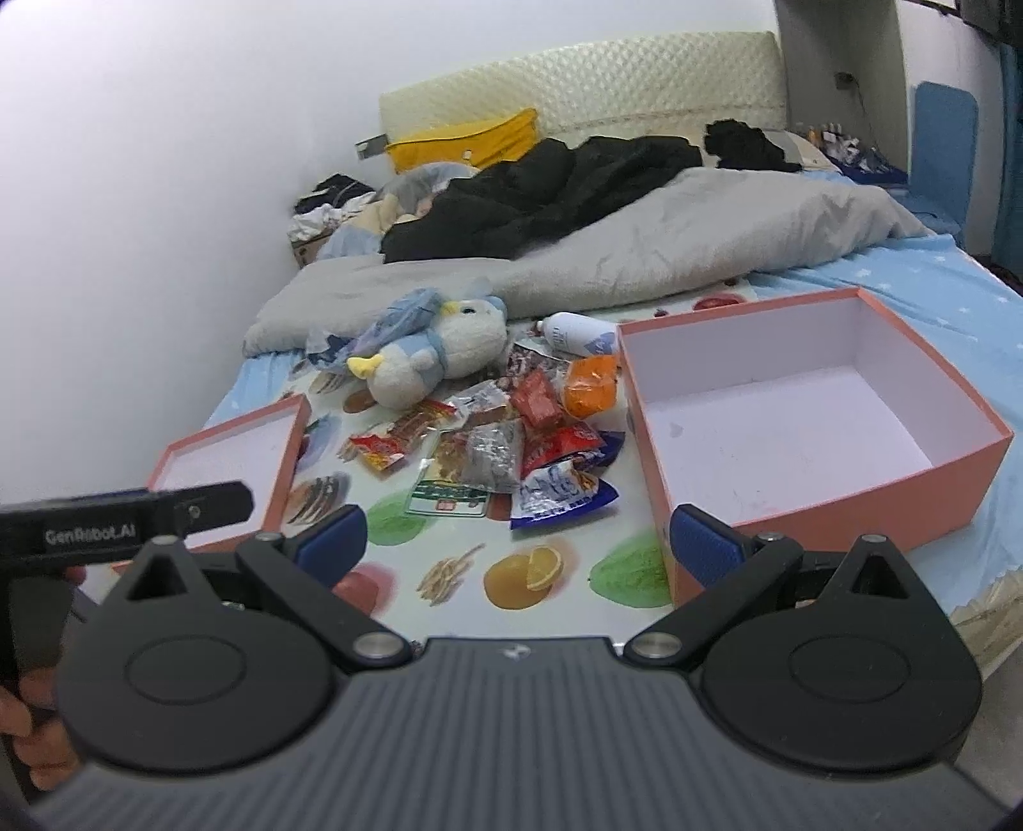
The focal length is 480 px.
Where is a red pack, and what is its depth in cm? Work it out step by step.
Location: (577, 436)
Opposite edges: (523, 458), (592, 429)
Size in the image = sqrt((592 - 523)^2 + (458 - 429)^2) = 75 px
Physical size: about 8.6 cm
Depth = focal length * physical size / size in the image = 480 * 8.6 / 75 = 55.0 cm
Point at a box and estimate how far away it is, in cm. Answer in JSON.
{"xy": [811, 419], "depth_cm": 48.7}
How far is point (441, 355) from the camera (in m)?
0.67
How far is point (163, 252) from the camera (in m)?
1.14
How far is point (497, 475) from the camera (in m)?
0.51
